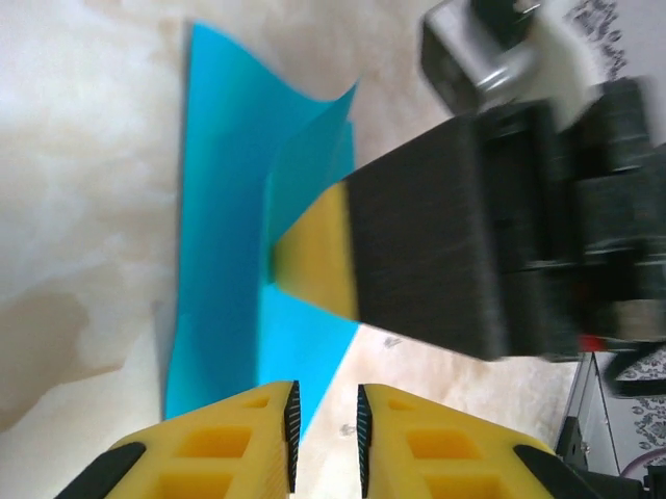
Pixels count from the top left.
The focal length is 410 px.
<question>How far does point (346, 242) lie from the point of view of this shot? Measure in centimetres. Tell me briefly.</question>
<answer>Point (346, 242) is at a depth of 10.2 cm.</answer>
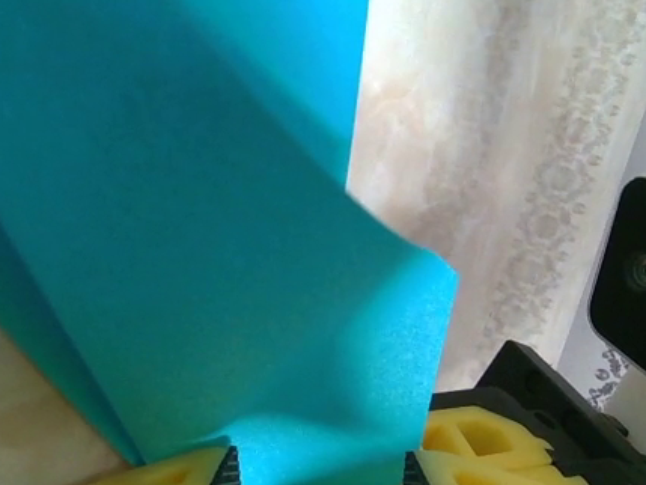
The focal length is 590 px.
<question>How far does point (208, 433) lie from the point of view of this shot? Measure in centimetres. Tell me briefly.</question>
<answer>Point (208, 433) is at a depth of 8.7 cm.</answer>
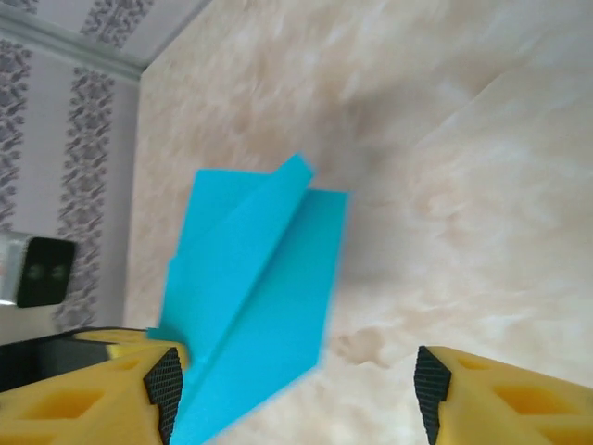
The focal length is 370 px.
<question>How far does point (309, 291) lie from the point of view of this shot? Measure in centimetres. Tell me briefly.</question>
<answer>Point (309, 291) is at a depth of 20.1 cm.</answer>
